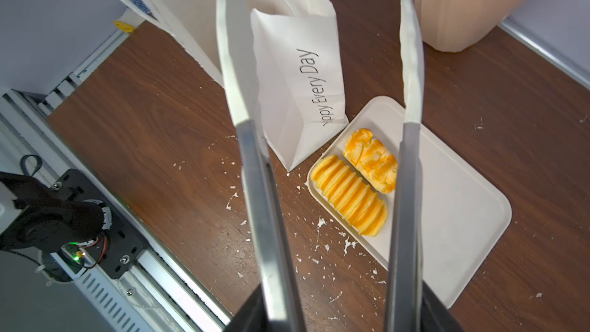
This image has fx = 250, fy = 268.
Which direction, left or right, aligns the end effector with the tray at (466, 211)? From what I can see, right.
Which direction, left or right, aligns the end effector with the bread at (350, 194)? From what I can see, right.
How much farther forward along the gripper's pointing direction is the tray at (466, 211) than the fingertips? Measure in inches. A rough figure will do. Estimated 12 in.
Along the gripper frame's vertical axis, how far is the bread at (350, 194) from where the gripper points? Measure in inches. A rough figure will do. Go 5 in down.
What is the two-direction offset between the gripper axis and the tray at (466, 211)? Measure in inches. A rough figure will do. It's 10 in right and 8 in down in the gripper's frame.
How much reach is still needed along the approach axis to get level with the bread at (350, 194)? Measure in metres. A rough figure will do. The bread at (350, 194) is 0.26 m ahead.
